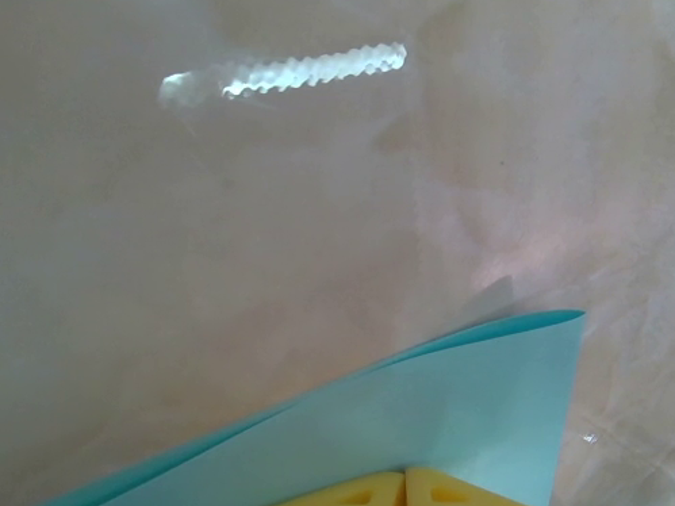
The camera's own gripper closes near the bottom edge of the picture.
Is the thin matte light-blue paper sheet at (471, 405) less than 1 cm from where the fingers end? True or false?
false
